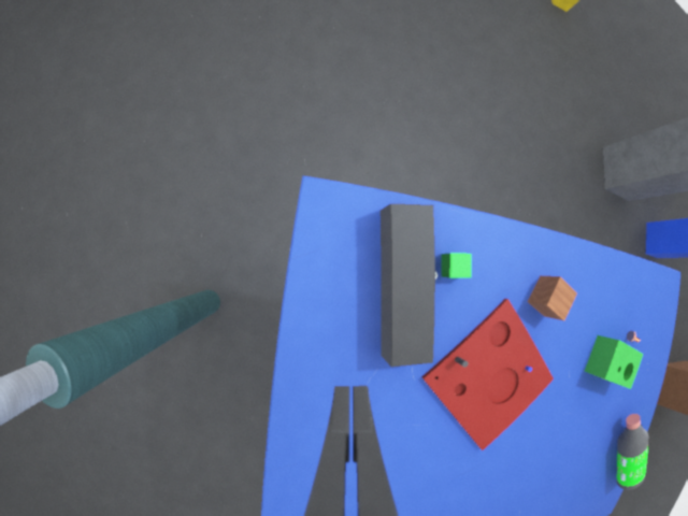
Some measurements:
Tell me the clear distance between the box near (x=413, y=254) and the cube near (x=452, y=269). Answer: 1 inch
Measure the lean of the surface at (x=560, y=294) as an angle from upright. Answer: 89 degrees
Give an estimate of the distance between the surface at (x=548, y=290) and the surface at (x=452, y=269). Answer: 6 inches
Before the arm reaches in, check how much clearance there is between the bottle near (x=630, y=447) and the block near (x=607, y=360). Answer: 4 inches
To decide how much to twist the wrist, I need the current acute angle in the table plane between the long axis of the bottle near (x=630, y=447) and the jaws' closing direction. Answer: 66 degrees
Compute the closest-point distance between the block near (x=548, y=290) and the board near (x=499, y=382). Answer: 1 inch
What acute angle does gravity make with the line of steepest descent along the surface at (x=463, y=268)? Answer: 90 degrees
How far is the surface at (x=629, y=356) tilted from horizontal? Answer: 1 degree
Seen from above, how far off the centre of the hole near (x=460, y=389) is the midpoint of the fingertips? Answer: 8 inches
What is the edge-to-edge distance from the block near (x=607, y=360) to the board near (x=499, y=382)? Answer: 3 inches
